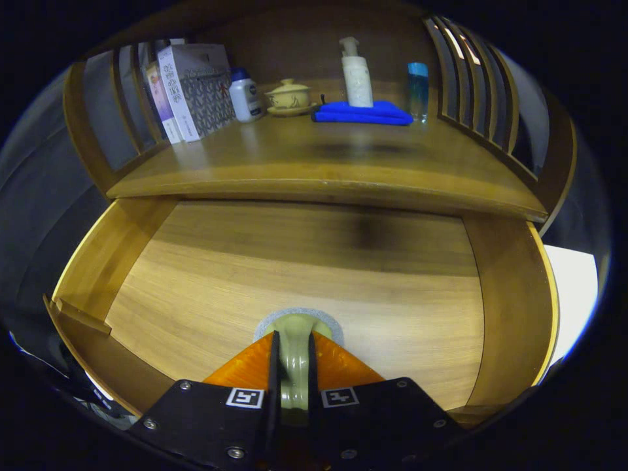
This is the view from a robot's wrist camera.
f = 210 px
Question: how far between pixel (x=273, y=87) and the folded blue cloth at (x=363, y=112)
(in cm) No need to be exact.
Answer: 25 cm

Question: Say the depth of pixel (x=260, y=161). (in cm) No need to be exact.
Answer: 18 cm

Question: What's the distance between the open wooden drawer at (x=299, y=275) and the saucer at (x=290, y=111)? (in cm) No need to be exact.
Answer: 30 cm

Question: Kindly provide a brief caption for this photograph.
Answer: Gripper above an open wooden drawer

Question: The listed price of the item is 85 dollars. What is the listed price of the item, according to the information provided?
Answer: 85 dollars

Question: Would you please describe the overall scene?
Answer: A gripper with black and orange parts holds a pale green object over an open wooden drawer, seen through a wide-angle lens. Above the drawer, a wooden shelf with slatted sides holds boxes or books, several bottles, a lidded cup on a saucer and a folded blue cloth.

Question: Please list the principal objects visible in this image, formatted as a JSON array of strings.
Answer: ["wooden shelf with slatted sides", "open wooden drawer", "boxes or books", "white bottle with dark blue cap", "lidded cup on a saucer", "white pump bottle", "folded blue cloth", "blue-capped bottle", "gripper with orange parts", "pale green object in the gripper"]

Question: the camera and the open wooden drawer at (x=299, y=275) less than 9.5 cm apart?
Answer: Nope

